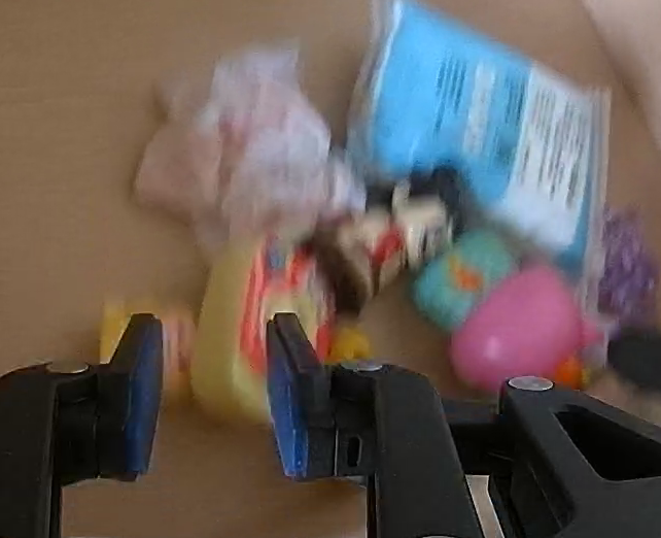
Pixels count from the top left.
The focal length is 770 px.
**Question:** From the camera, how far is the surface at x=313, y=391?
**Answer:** The range from the camera to the surface at x=313, y=391 is 0.106 metres.

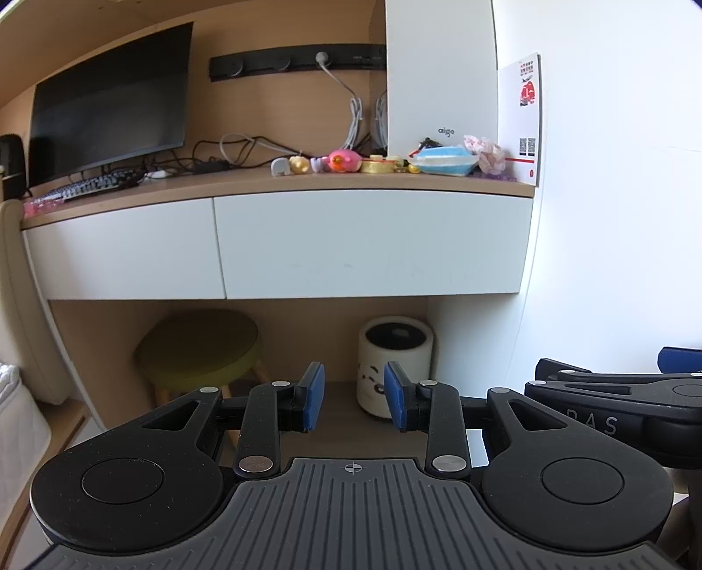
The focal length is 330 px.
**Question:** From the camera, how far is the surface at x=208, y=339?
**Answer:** The range from the camera to the surface at x=208, y=339 is 0.859 metres.

